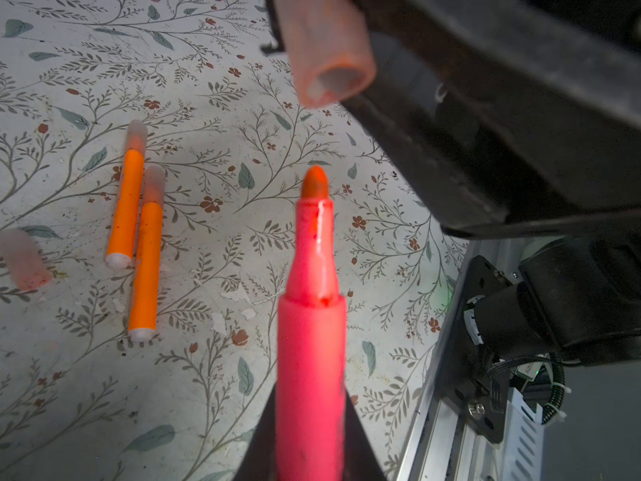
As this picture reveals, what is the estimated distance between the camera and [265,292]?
9.00 inches

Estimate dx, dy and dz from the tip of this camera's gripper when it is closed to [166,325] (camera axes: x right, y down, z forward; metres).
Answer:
(-0.104, 0.005, 0.092)

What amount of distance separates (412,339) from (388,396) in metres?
0.06

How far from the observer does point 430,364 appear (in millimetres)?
268

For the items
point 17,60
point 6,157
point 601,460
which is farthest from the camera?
point 601,460

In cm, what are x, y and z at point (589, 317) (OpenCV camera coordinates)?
(18.8, 5.0, 19.9)

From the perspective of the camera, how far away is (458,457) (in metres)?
0.24

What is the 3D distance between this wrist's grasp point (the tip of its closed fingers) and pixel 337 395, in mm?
44

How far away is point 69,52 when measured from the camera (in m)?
0.26

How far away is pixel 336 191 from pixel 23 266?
0.27 m

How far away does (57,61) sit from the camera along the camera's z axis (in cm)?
24.6

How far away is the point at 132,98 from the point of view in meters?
0.26

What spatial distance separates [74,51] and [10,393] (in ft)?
0.97

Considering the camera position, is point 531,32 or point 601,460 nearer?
point 531,32

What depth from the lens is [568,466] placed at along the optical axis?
27.9 centimetres

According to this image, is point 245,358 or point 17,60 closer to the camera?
point 245,358

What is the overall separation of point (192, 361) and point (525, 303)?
0.29 m

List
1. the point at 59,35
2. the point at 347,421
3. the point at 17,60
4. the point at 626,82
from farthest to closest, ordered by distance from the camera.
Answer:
the point at 59,35 > the point at 17,60 > the point at 347,421 > the point at 626,82

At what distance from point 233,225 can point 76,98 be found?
0.595ft

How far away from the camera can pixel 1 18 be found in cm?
24.2

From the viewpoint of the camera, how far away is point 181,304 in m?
0.20

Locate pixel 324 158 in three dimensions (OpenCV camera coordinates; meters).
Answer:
(0.004, -0.098, 0.347)

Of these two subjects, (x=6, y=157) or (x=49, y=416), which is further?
(x=6, y=157)

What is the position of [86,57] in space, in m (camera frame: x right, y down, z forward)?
(-0.239, -0.174, 0.262)

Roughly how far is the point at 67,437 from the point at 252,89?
359mm

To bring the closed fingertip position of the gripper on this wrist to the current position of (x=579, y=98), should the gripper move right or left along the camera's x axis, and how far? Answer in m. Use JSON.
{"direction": "right", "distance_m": 0.045}

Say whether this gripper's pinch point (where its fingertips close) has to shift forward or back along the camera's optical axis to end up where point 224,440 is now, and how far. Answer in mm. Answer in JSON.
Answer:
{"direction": "forward", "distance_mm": 77}
